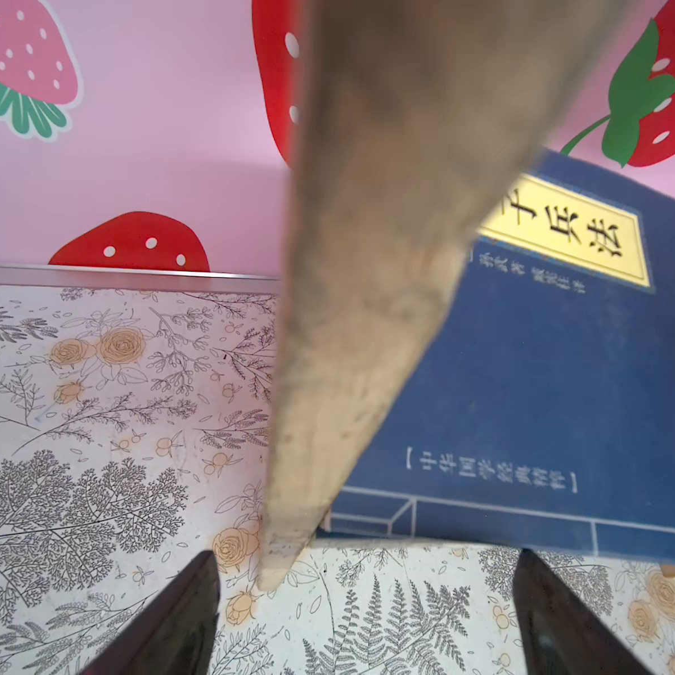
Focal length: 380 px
measured depth of the floral table cloth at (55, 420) (inches) ... 12.3
wrist-cam end effector alignment to the yellow label (inches; count right and up as positive) ... 2.7, 2.6
the floral table cloth lateral offset from the jaws (inches; count right as positive) ... -10.0
the yellow label observed depth (inches) ... 5.5
